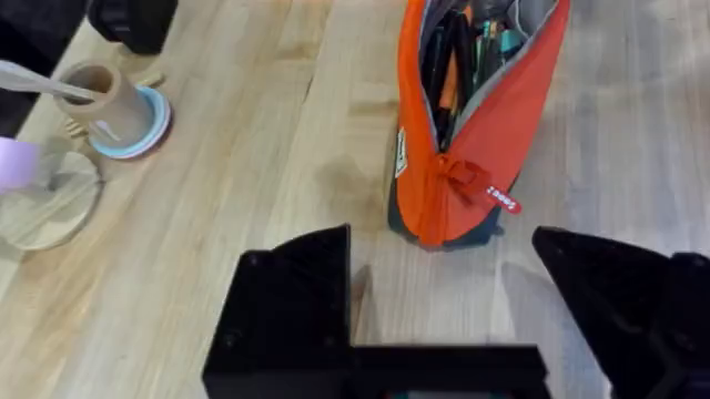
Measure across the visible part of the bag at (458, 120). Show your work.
Actual span ≈ 9.4 cm
Edge pixels: (399, 117), (536, 126)
Span in pixels = √((536 − 399)² + (126 − 117)²) = 137 px
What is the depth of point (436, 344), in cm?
27.9
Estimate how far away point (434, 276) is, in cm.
29.7
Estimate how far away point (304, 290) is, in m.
0.138
